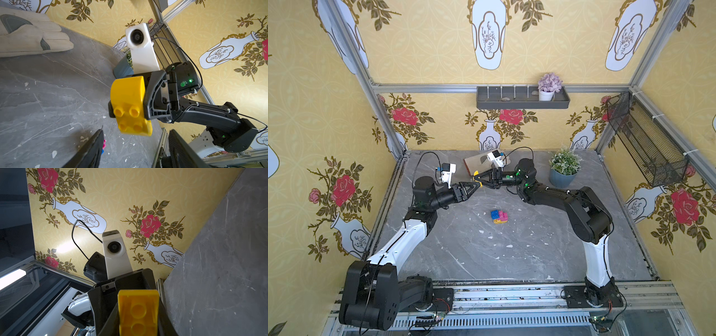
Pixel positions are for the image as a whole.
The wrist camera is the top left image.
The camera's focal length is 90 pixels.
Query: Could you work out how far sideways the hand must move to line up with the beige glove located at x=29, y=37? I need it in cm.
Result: Estimate: 29.9 cm left.
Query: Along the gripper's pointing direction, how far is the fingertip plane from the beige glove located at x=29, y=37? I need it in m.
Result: Estimated 0.225 m.
